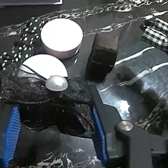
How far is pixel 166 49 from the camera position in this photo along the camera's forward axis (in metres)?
0.175

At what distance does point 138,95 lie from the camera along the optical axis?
22.6cm

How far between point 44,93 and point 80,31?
5.79 inches

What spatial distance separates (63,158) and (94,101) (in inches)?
4.21

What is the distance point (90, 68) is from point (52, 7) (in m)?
0.127

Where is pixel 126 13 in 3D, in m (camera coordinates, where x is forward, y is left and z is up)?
(0.284, -0.070, 0.107)

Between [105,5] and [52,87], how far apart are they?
23.3 centimetres

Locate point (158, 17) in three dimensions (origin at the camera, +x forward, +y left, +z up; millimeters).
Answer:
(291, -128, 104)

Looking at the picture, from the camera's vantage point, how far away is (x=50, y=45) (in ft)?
0.699

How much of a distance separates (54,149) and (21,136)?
0.118 ft

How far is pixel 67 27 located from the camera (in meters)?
0.227

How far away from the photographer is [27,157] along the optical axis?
0.179 meters

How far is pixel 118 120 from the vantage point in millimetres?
93

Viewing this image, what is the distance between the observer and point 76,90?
10.5 centimetres

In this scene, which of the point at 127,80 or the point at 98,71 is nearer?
the point at 98,71

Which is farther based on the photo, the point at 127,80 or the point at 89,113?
the point at 127,80

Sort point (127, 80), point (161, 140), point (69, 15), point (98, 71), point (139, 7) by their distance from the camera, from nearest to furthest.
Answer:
1. point (161, 140)
2. point (98, 71)
3. point (127, 80)
4. point (69, 15)
5. point (139, 7)

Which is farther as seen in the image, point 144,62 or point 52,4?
point 52,4

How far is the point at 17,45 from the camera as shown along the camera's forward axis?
8.25 inches

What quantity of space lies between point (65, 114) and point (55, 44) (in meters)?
0.126

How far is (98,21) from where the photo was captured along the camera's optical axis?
269mm

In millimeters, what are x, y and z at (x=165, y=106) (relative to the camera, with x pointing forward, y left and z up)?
(224, -102, -32)

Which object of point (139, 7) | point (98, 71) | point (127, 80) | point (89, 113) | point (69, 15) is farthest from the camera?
point (139, 7)
